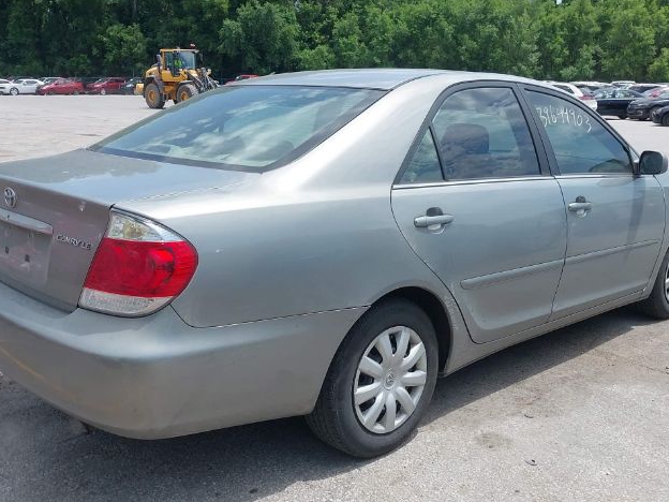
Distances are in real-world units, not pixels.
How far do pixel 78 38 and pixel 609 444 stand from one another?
74.9m

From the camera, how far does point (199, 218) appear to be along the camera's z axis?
2.79 meters

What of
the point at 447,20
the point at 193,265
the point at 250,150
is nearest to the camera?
the point at 193,265

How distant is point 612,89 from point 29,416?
37655 millimetres

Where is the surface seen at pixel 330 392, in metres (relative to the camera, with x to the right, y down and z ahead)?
(-0.02, 0.58, 3.20)

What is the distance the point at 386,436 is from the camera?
3429 millimetres

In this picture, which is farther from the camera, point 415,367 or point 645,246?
point 645,246

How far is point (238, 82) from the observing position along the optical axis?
15.0 ft

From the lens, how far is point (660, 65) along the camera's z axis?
56.1 metres

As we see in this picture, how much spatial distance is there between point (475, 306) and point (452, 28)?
52375 millimetres

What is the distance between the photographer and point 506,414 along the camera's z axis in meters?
3.93

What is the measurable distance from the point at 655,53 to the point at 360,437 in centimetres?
6125

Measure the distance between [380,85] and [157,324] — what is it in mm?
1729

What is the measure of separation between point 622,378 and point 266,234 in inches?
101

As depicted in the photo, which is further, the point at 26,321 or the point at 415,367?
the point at 415,367

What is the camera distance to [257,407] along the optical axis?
9.74 feet

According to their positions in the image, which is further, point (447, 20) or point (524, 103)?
point (447, 20)

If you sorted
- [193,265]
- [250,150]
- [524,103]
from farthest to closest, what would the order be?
[524,103], [250,150], [193,265]

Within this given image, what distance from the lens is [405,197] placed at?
3422 millimetres

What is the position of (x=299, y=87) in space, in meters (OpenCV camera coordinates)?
(-0.18, -0.82, 4.00)

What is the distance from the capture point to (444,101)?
383cm

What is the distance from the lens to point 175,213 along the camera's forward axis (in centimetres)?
276

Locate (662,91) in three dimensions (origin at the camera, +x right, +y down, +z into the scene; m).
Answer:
(15.01, -7.29, 36.39)
